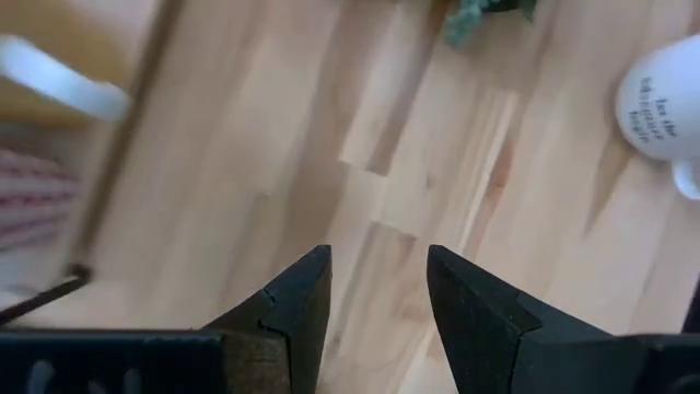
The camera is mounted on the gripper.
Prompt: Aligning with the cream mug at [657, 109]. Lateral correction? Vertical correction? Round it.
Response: right 9 in, up 1 in

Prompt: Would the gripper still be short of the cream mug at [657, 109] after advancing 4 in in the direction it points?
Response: yes

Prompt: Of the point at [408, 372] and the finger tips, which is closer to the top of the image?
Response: the finger tips

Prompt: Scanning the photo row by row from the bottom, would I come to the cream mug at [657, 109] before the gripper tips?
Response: no

